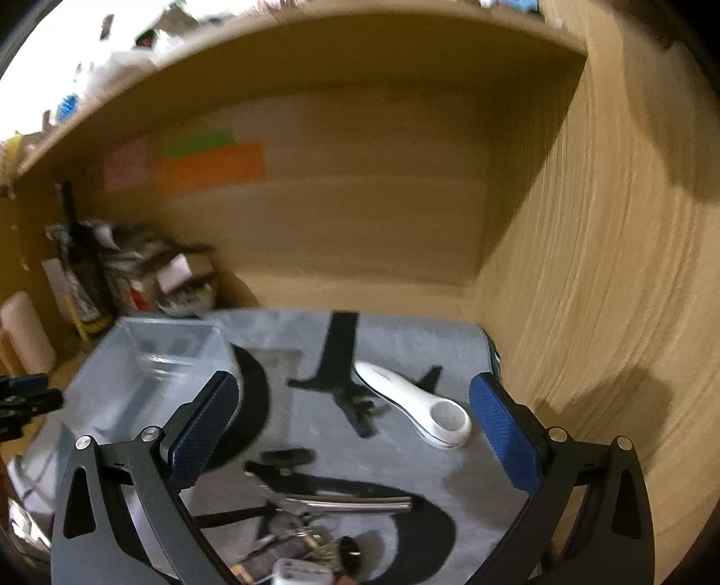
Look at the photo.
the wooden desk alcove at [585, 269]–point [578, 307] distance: 0.028 meters.
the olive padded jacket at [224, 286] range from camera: Olive padded jacket not visible.
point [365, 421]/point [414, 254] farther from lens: Point [414, 254].
